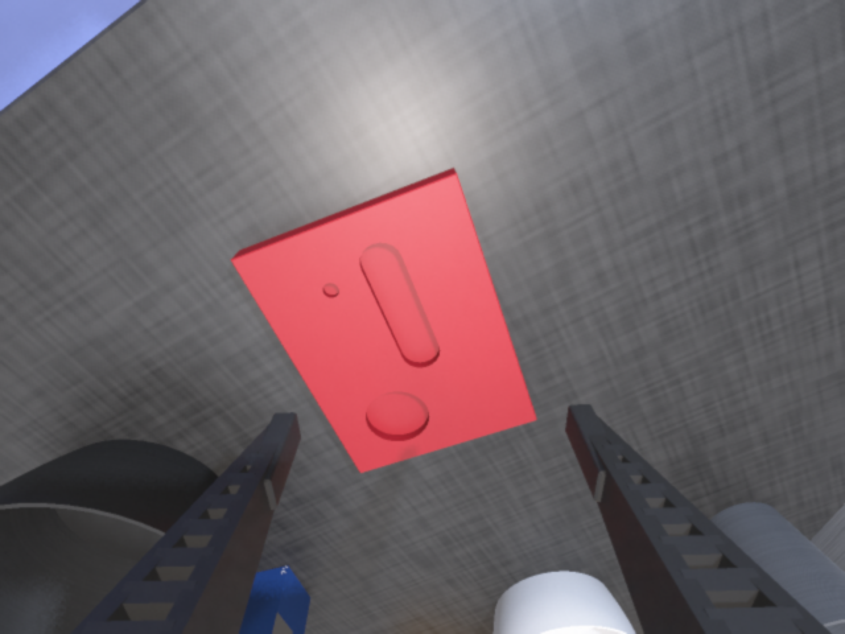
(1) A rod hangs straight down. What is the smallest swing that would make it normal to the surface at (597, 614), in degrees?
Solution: 84
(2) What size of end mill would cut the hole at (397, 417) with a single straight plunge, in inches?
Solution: 1.3
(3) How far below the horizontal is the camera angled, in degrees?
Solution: 62
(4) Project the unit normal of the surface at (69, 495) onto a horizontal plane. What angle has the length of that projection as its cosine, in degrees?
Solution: 10
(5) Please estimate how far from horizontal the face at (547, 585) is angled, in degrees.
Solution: 76
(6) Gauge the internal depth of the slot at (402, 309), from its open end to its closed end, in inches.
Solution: 0.2
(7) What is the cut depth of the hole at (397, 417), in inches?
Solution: 0.2
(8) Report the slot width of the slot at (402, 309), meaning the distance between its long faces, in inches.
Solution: 0.7
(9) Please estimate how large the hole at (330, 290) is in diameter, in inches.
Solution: 0.3
